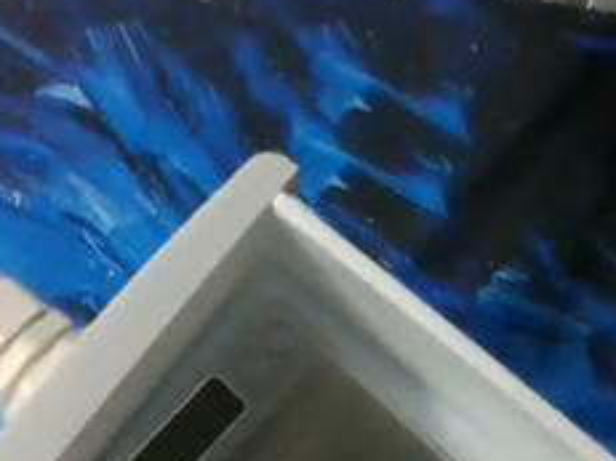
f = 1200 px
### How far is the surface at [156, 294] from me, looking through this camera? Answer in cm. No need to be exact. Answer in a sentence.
As far as I can tell, the surface at [156, 294] is 29 cm from the camera.

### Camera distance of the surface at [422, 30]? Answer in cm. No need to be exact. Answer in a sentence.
The surface at [422, 30] lies at roughly 49 cm from the camera.

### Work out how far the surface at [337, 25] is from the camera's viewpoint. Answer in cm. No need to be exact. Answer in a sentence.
The z-distance from the camera to the surface at [337, 25] is 49 cm.

